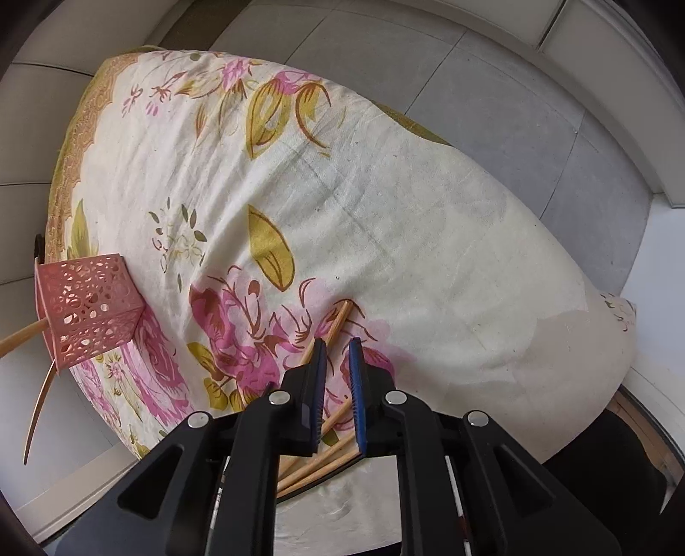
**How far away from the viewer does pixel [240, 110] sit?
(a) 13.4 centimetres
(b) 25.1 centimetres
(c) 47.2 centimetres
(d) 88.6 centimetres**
a

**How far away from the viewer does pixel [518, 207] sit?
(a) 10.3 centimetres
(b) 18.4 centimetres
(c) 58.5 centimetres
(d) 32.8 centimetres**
a

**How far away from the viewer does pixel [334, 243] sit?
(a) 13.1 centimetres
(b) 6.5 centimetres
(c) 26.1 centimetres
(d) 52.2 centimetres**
a

